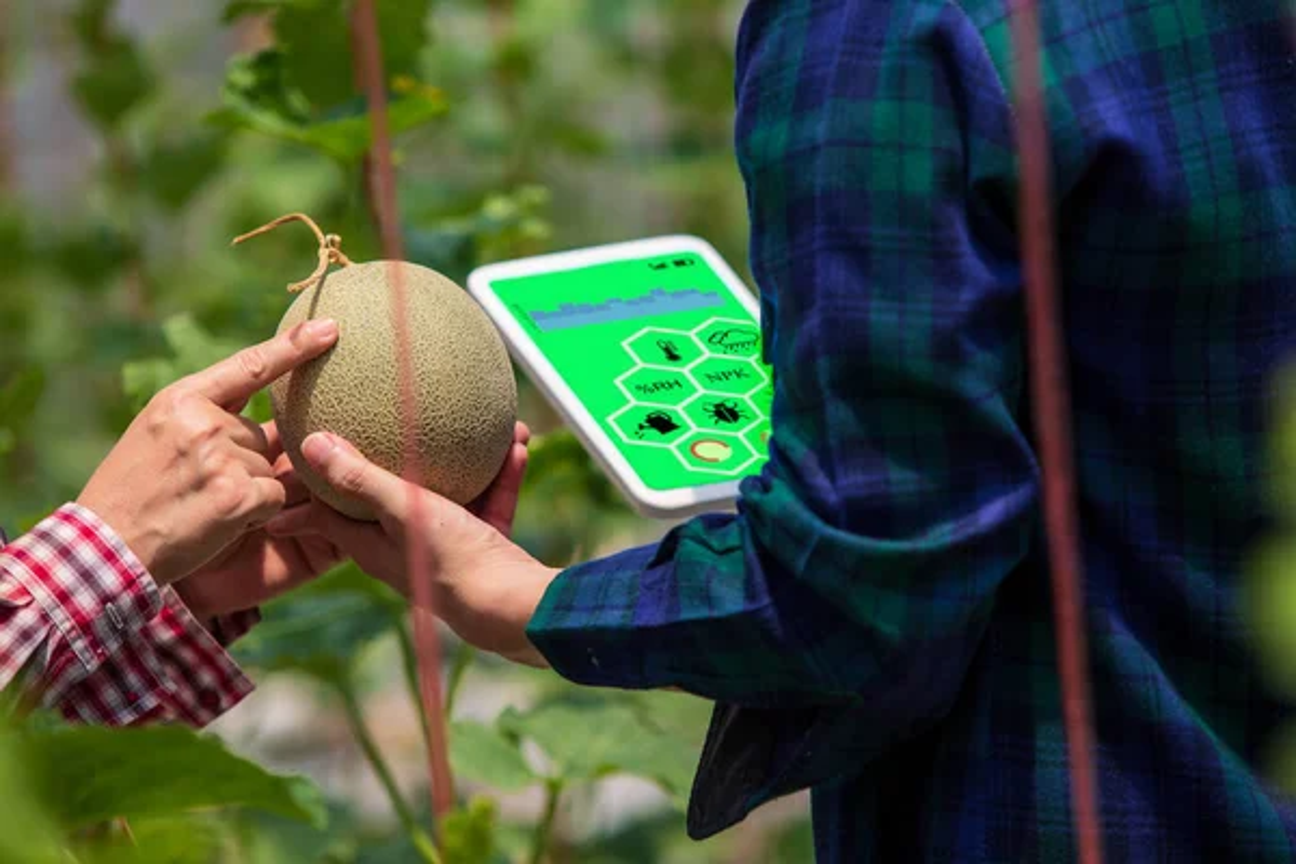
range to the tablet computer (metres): 1.71
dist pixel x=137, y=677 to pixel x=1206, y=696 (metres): 0.68
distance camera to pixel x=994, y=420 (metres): 1.41
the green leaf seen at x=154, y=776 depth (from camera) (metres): 1.35
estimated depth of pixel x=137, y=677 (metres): 1.80
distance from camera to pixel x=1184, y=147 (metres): 1.43
